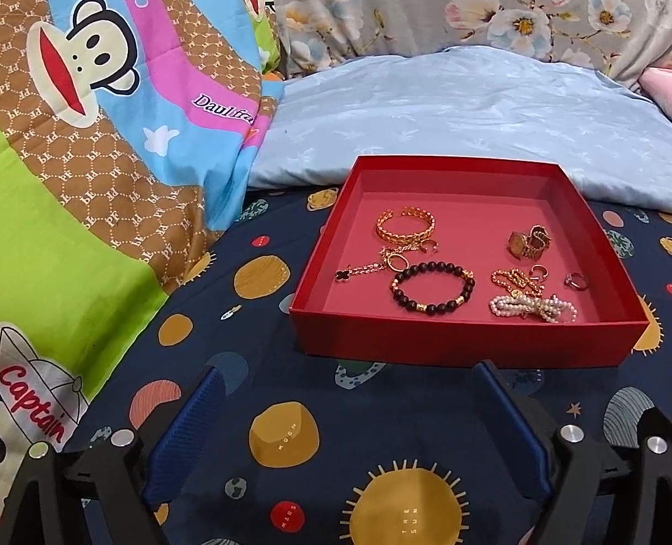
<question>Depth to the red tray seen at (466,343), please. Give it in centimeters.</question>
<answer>About 19.1 cm.</answer>
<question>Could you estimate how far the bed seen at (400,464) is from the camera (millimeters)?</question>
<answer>About 171 mm.</answer>
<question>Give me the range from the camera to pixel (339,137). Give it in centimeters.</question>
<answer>About 46.6 cm.</answer>
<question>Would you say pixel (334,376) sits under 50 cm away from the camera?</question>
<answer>Yes.</answer>
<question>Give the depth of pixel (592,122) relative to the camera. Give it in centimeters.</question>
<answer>About 48.9 cm.</answer>
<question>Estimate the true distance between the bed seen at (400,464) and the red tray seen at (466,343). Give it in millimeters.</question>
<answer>About 82 mm.</answer>
